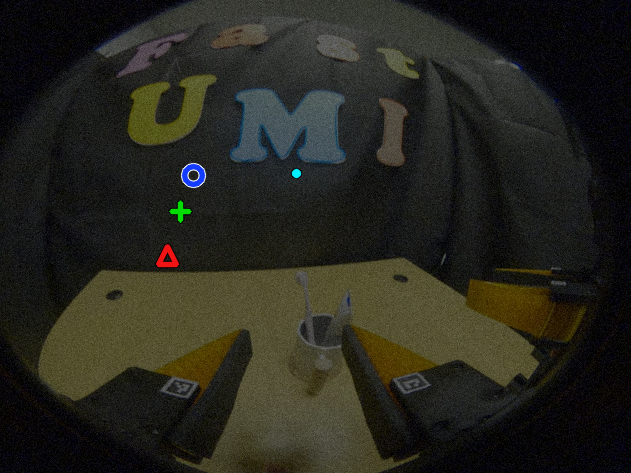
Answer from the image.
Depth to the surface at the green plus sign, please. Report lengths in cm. ~49.8 centimetres.
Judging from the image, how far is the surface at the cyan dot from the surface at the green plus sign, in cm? ~35.5 centimetres.
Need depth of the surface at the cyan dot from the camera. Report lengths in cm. ~56.8 centimetres.
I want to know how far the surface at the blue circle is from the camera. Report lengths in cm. ~47.6 centimetres.
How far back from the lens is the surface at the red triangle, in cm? ~52.7 centimetres.
